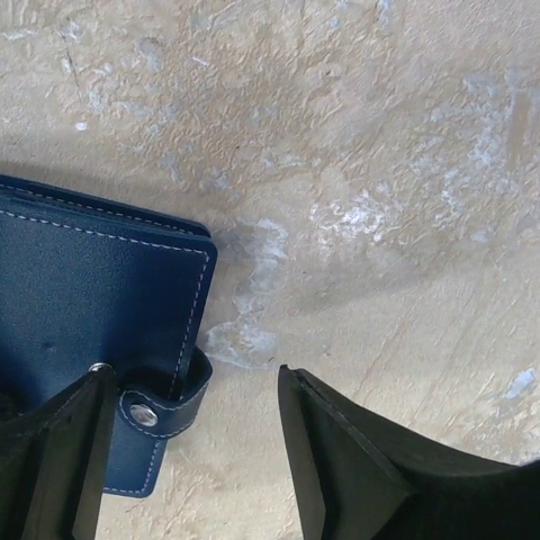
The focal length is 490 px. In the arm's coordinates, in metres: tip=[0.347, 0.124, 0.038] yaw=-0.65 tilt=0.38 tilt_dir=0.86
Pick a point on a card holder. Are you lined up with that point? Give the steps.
Card holder: at (84, 269)
Spot straight below the gripper: (198, 356)
Error right in the picture ≈ -0.032 m
Error up in the picture ≈ 0.030 m
Picture right, in the arm's axes = (cos(yaw), sin(yaw)) = (cos(-0.65), sin(-0.65)) = (0.796, -0.605)
Picture up, in the arm's axes = (-sin(yaw), cos(yaw)) = (0.605, 0.796)
Move = error right · picture right + error up · picture up = -0.032 · (0.796, -0.605) + 0.030 · (0.605, 0.796) = (-0.007, 0.043) m
Target = tip + move = (0.347, 0.124) + (-0.007, 0.043) = (0.340, 0.167) m
Distance to move = √((-0.007)² + 0.043²) = 0.044 m
Lined up (within 0.02 m)? 0.044 ≥ 0.02, so no
